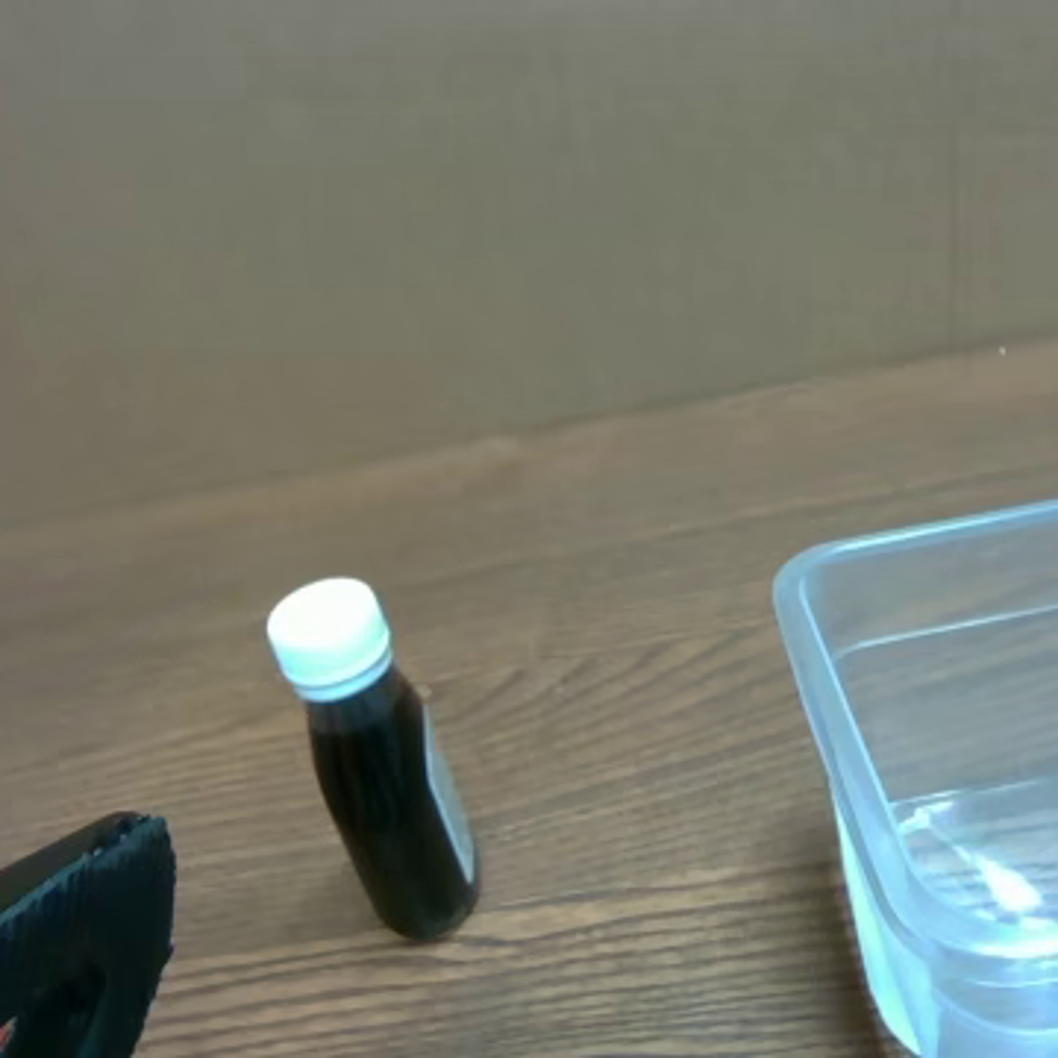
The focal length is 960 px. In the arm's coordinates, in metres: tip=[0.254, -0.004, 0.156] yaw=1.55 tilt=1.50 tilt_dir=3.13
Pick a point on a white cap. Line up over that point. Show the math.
White cap: at (330, 636)
Where the gripper would land: below the image
Error right in the image ~ -0.089 m
Error up in the image ~ 0.137 m
Image right, in the arm's axes = (cos(yaw), sin(yaw)) = (cos(1.55), sin(1.55)) = (0.021, 1.000)
Image up, in the arm's axes = (-sin(yaw), cos(yaw)) = (-1.000, 0.021)
Move = error right * image right + error up * image up = -0.089 * (0.021, 1.000) + 0.137 * (-1.000, 0.021) = (-0.139, -0.086) m
New position = tip + move = (0.254, -0.004) + (-0.139, -0.086) = (0.115, -0.090) m
Length of the move = sqrt((-0.139)**2 + (-0.086)**2) = 0.163 m
Lined up before the move (within 0.02 m)? 0.163 >= 0.02, so no
